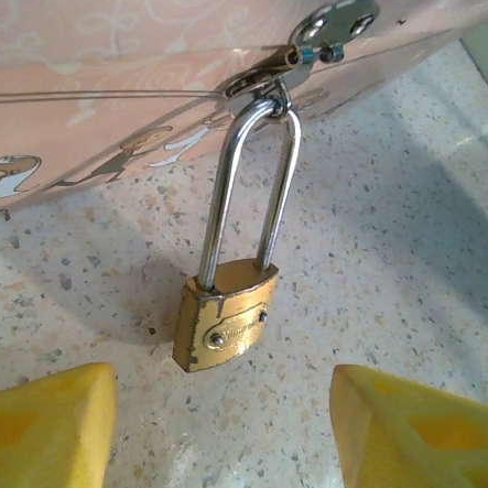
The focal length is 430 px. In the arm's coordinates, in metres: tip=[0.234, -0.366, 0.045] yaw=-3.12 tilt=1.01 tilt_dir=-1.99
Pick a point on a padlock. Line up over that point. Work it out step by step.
Padlock: at (226, 322)
Going straight down, the gripper lands at: (156, 392)
Offset right in the image ≈ 0.008 m
Offset up in the image ≈ 0.017 m
Image right, in the arm's axes = (cos(yaw), sin(yaw)) = (cos(-3.12), sin(-3.12)) = (-1.000, -0.022)
Image up, in the arm's axes = (-sin(yaw), cos(yaw)) = (0.022, -1.000)
Move = offset right × image right + offset up × image up = 0.008 × (-1.000, -0.022) + 0.017 × (0.022, -1.000) = (-0.008, -0.017) m
Target = tip + move = (0.234, -0.366) + (-0.008, -0.017) = (0.226, -0.383) m
Distance to move = √((-0.008)² + (-0.017)²) = 0.019 m
Lined up to begin with (within 0.02 m)? 0.019 < 0.02, so yes
